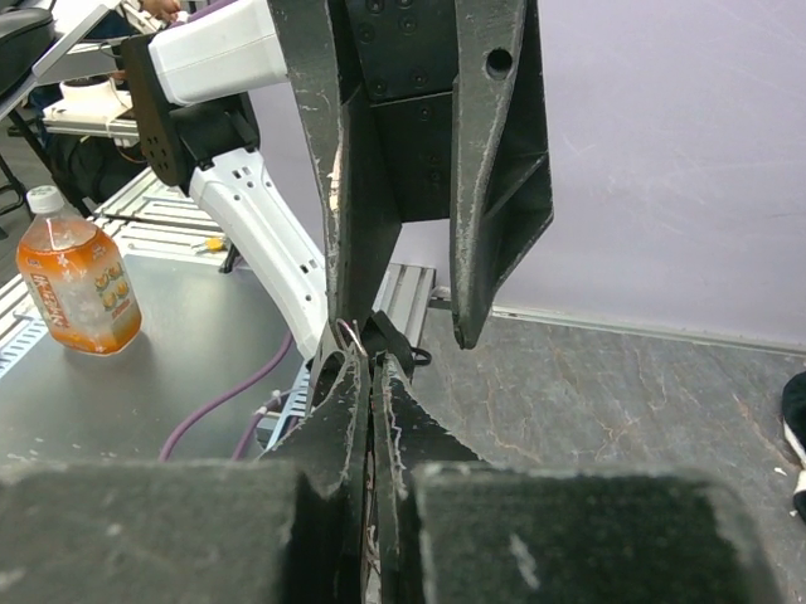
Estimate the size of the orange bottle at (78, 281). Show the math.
True size ≈ 19.9 cm
Opposite edges: (35, 188), (111, 352)
Apparent size = √((111 - 35)² + (352 - 188)²) = 181 px
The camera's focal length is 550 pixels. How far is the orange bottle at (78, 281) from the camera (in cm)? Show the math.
Depth = focal length × true size / apparent size = 550 × 19.9 / 181 = 60.5 cm
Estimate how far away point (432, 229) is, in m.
0.765
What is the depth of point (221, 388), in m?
0.617
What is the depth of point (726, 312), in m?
0.738
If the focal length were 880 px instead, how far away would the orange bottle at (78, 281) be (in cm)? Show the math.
Depth = focal length × true size / apparent size = 880 × 19.9 / 181 = 96.8 cm
